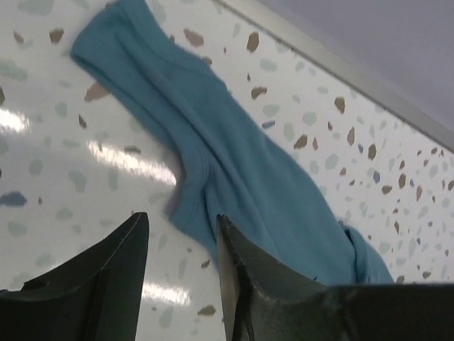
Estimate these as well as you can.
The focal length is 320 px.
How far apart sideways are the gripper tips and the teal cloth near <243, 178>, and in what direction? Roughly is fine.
5 cm to the right.
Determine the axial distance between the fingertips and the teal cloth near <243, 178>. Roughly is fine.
11 cm.
